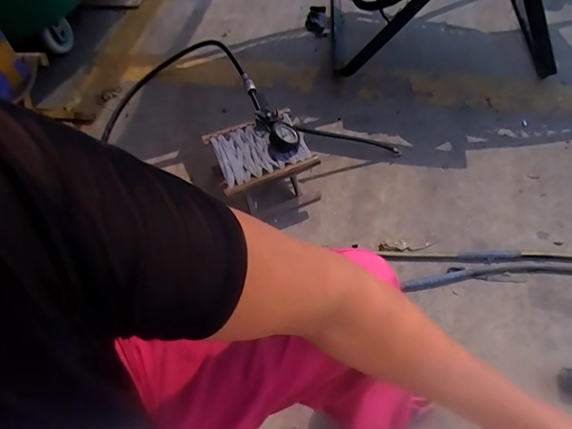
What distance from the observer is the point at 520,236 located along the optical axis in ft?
2.99

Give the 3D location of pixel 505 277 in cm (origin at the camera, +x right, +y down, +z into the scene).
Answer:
(51.3, 14.7, 86.9)

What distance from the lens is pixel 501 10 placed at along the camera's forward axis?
134.7 cm

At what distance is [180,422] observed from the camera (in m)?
0.39

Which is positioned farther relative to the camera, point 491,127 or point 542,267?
point 491,127

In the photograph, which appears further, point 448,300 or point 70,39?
point 70,39

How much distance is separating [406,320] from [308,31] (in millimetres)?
1302

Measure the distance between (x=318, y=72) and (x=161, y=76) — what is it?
0.56m

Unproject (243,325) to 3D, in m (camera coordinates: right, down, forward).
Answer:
(-0.028, 0.073, 0.246)

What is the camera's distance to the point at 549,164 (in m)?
1.02

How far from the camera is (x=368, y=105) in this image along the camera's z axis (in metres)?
1.16

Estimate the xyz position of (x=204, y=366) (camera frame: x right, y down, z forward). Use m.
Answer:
(-0.084, 0.158, 0.387)

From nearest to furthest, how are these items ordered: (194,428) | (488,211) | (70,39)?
(194,428) < (488,211) < (70,39)

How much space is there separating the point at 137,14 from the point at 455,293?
160.7 cm

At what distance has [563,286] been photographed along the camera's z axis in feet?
2.80

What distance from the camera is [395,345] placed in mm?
317

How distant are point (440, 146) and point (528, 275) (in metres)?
0.41

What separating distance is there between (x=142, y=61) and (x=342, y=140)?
791mm

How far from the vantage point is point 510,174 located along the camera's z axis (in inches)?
39.80

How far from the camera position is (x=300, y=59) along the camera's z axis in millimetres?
1299

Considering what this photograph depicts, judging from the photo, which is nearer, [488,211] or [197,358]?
[197,358]

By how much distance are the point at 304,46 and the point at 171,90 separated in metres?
0.49

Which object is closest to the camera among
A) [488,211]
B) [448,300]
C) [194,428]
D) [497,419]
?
[497,419]
